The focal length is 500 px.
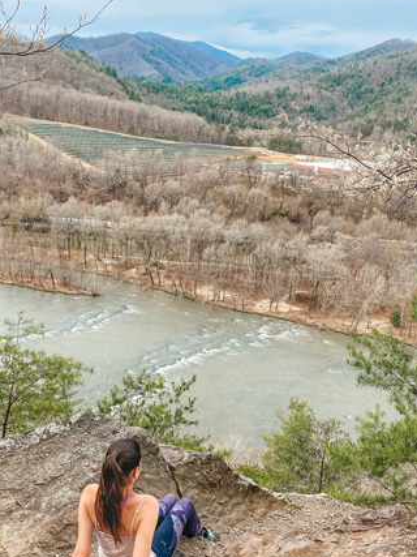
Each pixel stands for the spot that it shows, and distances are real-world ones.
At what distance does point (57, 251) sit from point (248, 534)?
4691 cm

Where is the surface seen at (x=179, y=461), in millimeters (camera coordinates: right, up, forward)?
(-329, -2045, 5458)

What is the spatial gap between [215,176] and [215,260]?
98.1 ft

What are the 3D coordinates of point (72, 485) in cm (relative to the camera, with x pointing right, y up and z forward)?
(-132, -201, 466)

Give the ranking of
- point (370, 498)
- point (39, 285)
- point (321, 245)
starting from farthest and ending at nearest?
point (321, 245) → point (39, 285) → point (370, 498)

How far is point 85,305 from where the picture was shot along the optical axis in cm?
3528

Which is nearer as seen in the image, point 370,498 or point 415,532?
point 415,532

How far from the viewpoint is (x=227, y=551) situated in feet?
13.7

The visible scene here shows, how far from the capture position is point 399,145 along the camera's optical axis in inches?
187

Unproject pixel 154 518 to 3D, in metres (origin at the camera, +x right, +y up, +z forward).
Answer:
(-0.35, -1.55, 3.12)

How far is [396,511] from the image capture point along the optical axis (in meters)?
4.59

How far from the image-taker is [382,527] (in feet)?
14.1

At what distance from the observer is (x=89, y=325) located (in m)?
31.0

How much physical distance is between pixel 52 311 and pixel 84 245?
1822cm

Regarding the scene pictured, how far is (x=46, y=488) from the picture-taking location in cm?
469

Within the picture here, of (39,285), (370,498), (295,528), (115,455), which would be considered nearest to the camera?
(115,455)

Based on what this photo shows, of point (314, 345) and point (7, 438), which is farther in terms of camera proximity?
point (314, 345)

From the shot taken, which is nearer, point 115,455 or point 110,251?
point 115,455

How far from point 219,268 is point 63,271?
1357cm

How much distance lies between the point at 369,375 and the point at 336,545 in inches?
232

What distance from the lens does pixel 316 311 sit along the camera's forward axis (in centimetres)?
3776

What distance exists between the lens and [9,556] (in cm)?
380

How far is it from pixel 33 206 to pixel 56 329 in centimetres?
3261
